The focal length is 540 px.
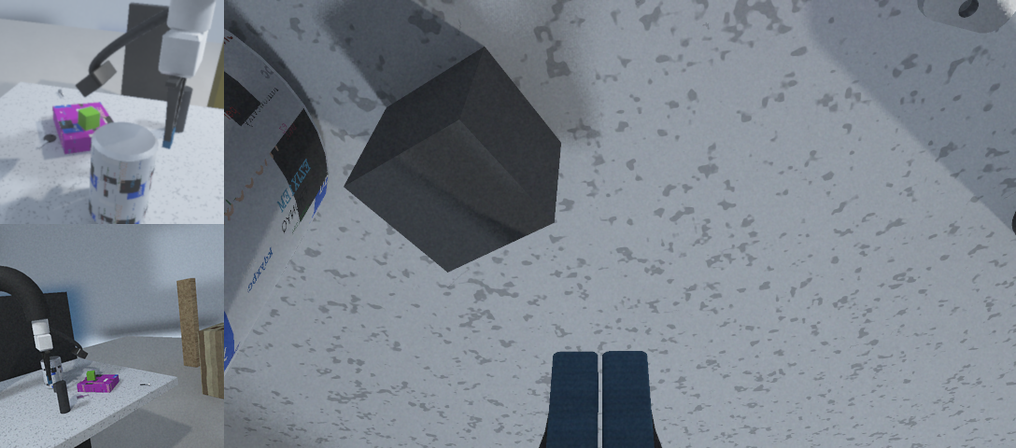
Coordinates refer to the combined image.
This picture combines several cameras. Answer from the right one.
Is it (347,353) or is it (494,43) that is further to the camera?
(347,353)

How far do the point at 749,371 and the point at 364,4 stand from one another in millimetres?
179

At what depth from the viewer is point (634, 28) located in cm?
11.9

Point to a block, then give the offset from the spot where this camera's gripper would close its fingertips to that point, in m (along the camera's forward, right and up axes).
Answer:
(462, 164), offset (-0.018, -0.026, 0.044)

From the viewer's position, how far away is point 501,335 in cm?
19.4

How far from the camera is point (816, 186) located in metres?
0.151

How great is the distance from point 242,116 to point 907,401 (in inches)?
10.05

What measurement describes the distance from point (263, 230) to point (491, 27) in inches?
2.45

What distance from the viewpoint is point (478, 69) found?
0.113m

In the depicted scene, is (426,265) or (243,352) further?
(243,352)

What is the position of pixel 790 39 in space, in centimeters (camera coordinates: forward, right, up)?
(12.2, 3.8, 4.1)

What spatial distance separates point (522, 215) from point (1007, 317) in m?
0.183

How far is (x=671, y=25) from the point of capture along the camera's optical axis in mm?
119

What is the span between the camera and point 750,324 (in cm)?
19.4

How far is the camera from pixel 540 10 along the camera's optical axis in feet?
0.379

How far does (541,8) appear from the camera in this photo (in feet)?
0.378

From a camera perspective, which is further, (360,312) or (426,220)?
(360,312)

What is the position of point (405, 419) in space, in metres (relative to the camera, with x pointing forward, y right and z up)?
(0.233, -0.092, -0.084)
